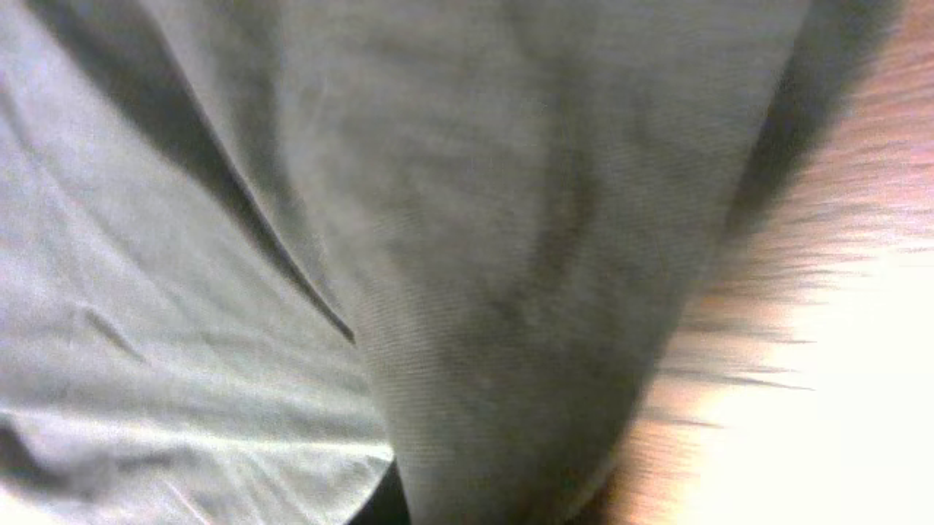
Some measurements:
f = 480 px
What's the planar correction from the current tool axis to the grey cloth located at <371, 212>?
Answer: Left 1.8 centimetres / up 4.2 centimetres.
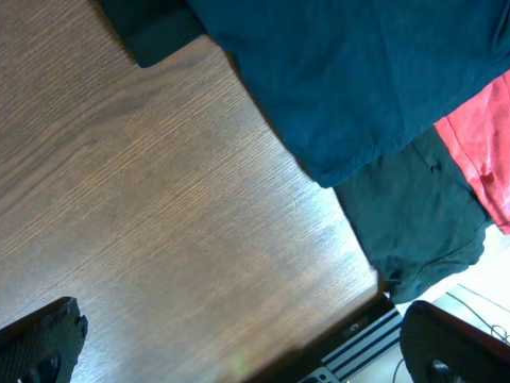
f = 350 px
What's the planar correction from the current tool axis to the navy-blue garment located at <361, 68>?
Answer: Right 9.0 centimetres / up 4.7 centimetres.
